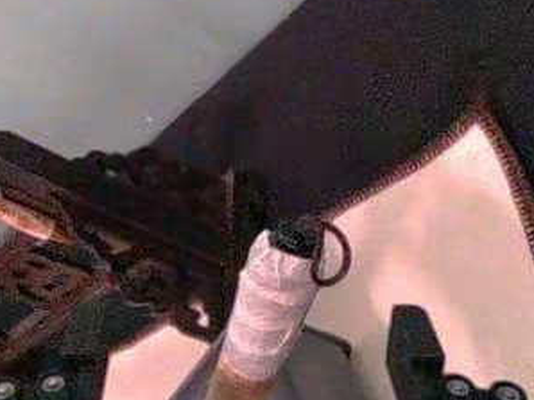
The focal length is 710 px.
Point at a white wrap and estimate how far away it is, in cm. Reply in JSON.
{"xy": [278, 289], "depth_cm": 13.3}
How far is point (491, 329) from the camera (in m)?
0.215
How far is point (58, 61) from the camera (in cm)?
46.0
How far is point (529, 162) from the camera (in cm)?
23.4
